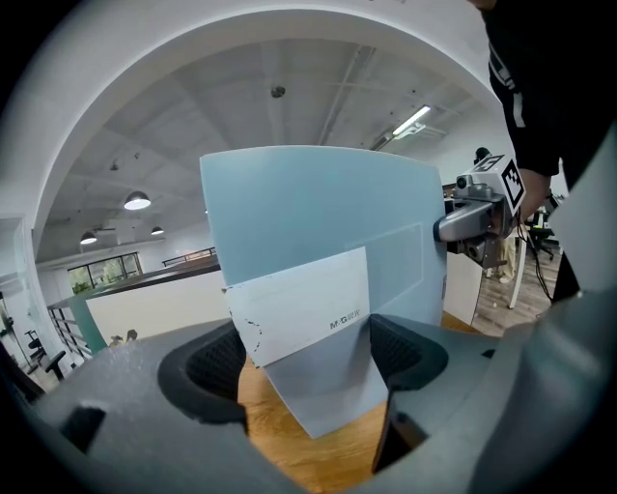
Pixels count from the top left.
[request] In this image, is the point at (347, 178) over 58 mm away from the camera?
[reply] Yes
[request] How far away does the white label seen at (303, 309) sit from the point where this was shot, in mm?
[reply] 73 mm from the camera.
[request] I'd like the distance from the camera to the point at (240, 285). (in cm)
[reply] 6 cm or so.
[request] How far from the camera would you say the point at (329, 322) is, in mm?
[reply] Maybe 79 mm.
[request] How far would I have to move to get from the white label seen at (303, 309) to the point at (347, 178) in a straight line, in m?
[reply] My estimate is 0.08 m.
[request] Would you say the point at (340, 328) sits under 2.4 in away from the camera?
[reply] No
